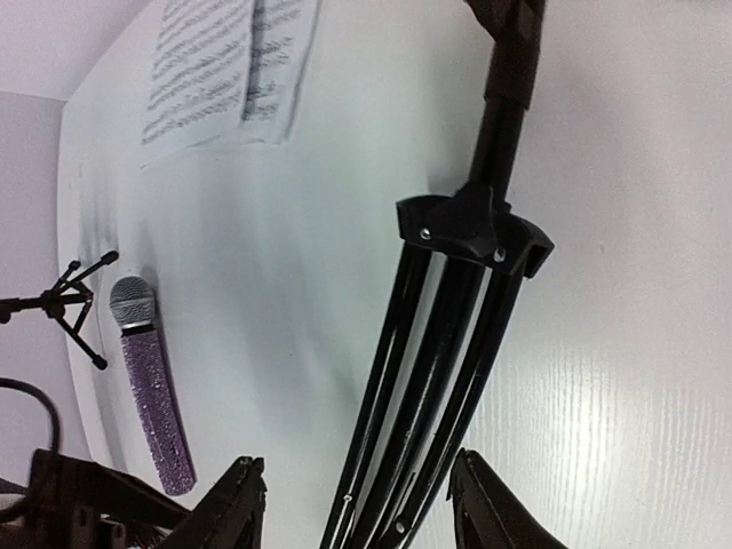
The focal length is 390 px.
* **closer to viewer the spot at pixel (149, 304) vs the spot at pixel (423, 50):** the spot at pixel (423, 50)
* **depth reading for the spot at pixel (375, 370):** 183 mm
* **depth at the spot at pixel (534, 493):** 193 mm
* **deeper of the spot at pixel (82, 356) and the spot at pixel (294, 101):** the spot at pixel (82, 356)
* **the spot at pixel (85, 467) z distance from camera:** 134 mm
